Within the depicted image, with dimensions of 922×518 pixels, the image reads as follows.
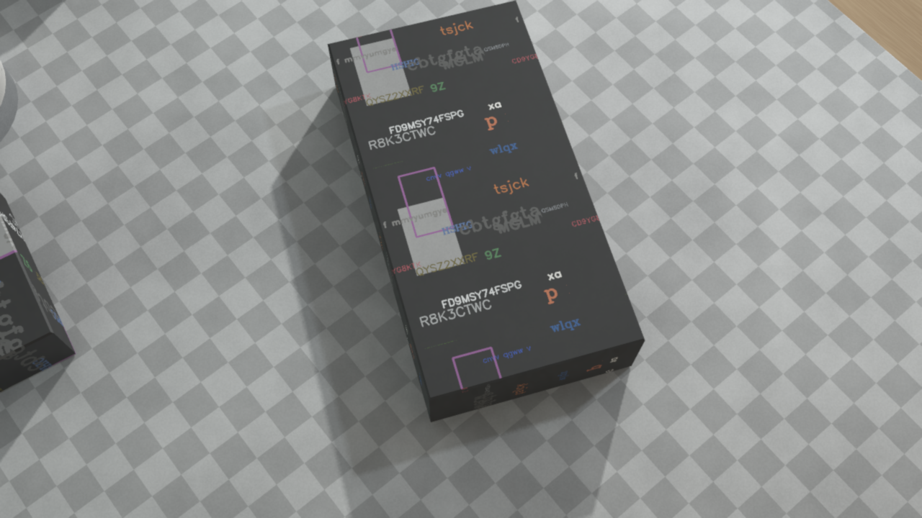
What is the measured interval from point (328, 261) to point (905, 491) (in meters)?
0.262

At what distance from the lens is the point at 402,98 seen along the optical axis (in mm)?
452

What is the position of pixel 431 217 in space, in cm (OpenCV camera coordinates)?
(-1.3, -1.7, 42.9)

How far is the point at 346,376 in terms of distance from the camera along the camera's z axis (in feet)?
1.437

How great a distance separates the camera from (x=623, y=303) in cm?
41.4

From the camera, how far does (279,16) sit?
512 millimetres

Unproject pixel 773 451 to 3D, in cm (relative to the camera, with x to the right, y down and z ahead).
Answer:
(13.0, 8.0, 42.7)

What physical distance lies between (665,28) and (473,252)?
173 millimetres

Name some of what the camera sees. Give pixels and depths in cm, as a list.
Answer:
- box (481, 211): 43.0 cm

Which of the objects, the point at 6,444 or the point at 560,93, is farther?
the point at 560,93

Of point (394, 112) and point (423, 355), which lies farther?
point (394, 112)

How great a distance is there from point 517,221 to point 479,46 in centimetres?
8.9

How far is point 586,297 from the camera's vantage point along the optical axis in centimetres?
41.5

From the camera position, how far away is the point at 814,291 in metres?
0.455

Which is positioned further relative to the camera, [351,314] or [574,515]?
[351,314]

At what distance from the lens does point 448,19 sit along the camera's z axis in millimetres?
469

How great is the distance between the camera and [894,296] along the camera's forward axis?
0.455 m

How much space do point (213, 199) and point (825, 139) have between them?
0.948 feet
